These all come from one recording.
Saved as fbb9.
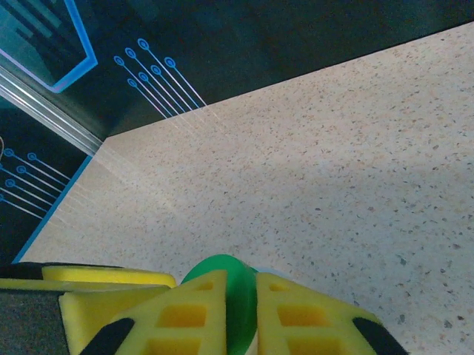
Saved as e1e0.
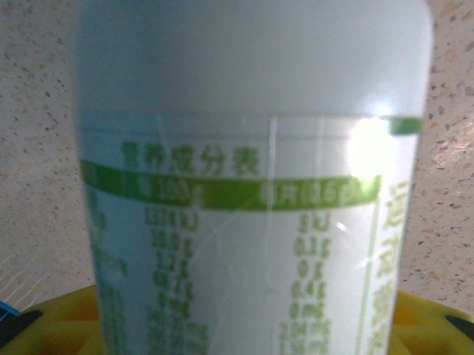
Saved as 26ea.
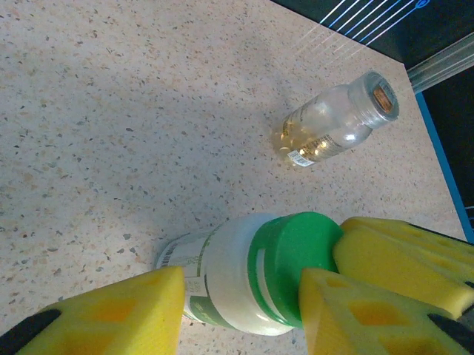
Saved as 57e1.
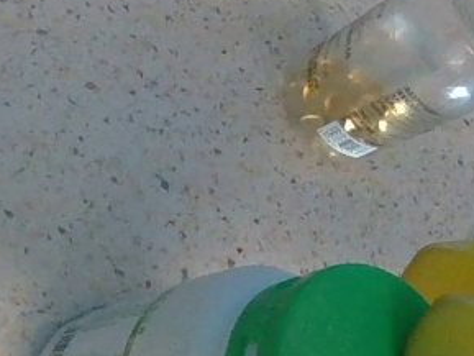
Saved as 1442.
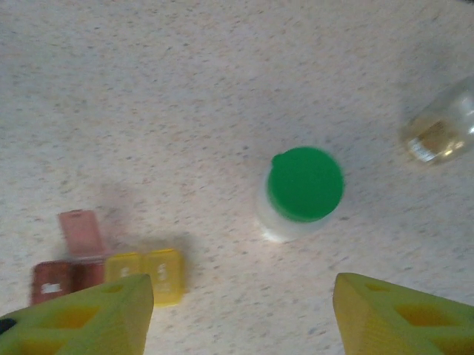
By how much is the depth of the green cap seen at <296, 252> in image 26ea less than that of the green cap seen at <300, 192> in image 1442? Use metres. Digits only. 0.05
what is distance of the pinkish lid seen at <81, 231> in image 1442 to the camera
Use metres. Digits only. 0.22
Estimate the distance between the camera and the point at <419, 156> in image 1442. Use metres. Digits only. 0.26
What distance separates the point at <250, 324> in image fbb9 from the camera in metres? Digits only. 0.09
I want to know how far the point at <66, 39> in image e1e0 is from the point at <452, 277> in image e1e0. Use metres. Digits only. 0.21
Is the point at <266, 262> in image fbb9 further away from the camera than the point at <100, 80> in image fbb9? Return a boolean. False
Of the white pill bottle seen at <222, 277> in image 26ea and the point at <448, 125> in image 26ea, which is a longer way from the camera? point at <448, 125> in image 26ea
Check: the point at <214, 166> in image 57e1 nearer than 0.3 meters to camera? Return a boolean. True
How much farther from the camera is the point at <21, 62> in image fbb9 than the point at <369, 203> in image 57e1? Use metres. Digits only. 0.29
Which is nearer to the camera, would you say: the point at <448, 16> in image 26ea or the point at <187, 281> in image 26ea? point at <187, 281> in image 26ea
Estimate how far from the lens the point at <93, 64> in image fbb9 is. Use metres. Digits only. 0.49
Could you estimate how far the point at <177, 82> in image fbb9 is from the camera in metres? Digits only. 0.45
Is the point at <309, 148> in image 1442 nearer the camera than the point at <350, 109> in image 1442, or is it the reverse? point at <309, 148> in image 1442
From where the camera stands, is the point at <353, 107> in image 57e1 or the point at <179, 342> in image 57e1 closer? point at <179, 342> in image 57e1
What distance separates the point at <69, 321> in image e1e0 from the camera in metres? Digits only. 0.06
